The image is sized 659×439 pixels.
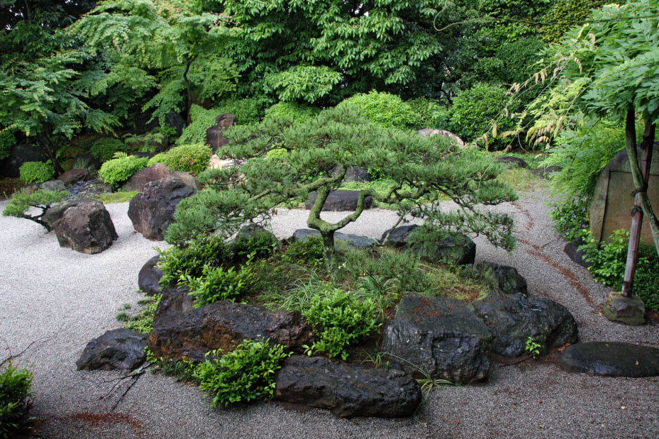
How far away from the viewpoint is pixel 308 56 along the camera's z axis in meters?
12.4

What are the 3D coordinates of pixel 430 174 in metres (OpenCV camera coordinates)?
(0.92, -0.41, 3.68)

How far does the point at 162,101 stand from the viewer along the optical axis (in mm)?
13170

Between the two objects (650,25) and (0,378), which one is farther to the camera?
(650,25)

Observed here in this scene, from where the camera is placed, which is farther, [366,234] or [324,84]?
[324,84]

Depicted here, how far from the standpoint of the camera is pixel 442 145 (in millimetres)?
3912

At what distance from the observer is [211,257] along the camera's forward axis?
4.35 m

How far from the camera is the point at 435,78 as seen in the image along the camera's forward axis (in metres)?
13.2

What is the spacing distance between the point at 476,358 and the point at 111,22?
11941 millimetres

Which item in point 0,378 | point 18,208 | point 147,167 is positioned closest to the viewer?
point 0,378

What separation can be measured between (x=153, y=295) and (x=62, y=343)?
3.57 ft

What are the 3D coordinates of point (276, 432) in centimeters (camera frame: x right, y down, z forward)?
(-35, 139, 265)

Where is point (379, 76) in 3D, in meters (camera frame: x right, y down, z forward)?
(1.47, -4.21, 12.01)

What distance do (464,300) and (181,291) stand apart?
277cm

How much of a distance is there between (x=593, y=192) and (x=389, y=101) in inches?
259

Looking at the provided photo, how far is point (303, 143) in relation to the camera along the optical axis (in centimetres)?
396

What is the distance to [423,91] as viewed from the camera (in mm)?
13277

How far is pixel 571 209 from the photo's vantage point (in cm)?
559

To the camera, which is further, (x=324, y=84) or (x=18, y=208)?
(x=324, y=84)

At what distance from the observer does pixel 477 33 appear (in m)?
13.4

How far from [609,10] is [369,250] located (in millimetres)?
3281

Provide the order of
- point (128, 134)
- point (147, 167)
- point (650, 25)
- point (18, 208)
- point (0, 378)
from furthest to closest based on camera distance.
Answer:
point (128, 134), point (147, 167), point (18, 208), point (650, 25), point (0, 378)

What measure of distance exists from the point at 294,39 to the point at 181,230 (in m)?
10.7
